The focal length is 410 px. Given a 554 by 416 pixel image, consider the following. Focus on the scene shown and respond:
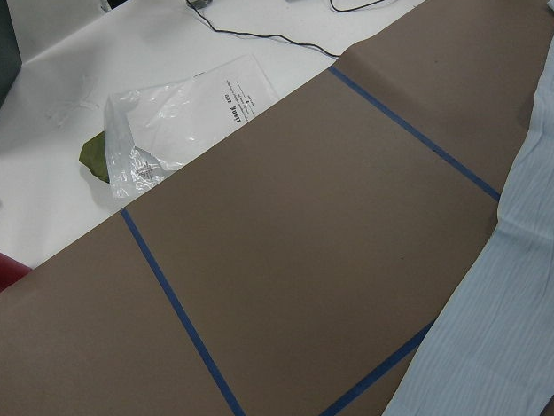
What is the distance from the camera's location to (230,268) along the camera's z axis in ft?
1.778

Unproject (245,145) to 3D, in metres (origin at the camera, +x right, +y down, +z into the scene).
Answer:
(-0.049, -0.096, 0.639)

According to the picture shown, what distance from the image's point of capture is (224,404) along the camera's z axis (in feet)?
1.510

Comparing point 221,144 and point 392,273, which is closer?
point 392,273

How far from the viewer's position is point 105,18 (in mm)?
1081

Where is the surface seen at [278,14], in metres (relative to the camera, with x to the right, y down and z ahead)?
(0.004, -0.440, 0.943)

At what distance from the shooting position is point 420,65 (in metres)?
0.645

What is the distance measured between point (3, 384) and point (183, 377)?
24.9 cm

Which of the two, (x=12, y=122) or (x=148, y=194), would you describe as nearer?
(x=148, y=194)

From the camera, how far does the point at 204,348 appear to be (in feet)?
1.630

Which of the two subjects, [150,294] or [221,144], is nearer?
[150,294]

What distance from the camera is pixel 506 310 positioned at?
1.468 feet

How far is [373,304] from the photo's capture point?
0.480m

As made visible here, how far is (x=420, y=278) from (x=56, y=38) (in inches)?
42.85

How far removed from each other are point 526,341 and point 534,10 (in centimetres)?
52.7

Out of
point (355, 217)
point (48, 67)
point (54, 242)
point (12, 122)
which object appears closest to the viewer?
point (355, 217)

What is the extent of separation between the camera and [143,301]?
0.545 meters

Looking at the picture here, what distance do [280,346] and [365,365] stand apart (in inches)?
3.87

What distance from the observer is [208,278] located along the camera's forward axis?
0.541 metres

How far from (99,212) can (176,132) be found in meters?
0.210

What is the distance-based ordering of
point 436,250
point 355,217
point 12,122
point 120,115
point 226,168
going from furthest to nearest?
point 12,122, point 120,115, point 226,168, point 355,217, point 436,250

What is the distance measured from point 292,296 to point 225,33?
0.690 meters

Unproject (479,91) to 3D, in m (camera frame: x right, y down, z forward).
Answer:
(0.293, -0.168, 0.598)
